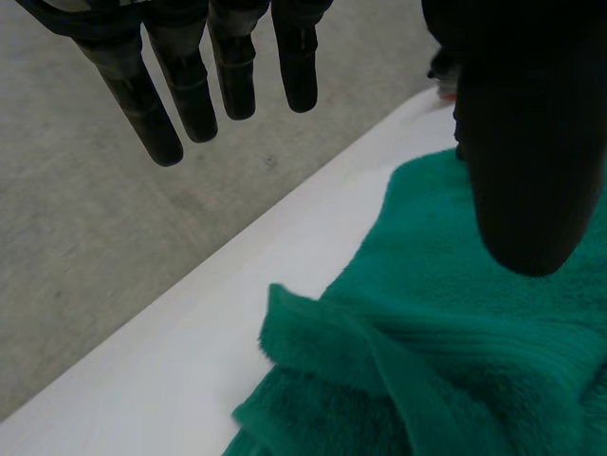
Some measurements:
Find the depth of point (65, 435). I'd say 0.389 m.
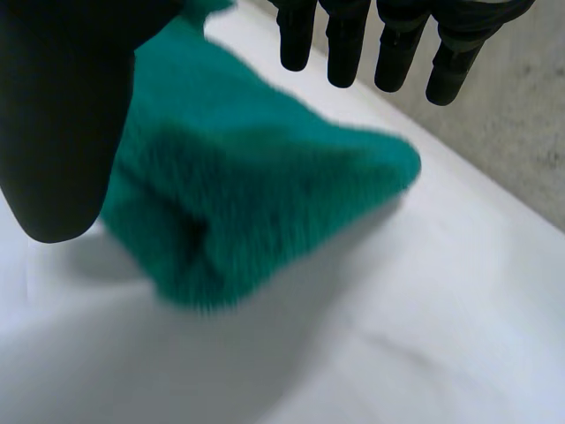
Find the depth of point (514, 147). I'd say 0.530 m.
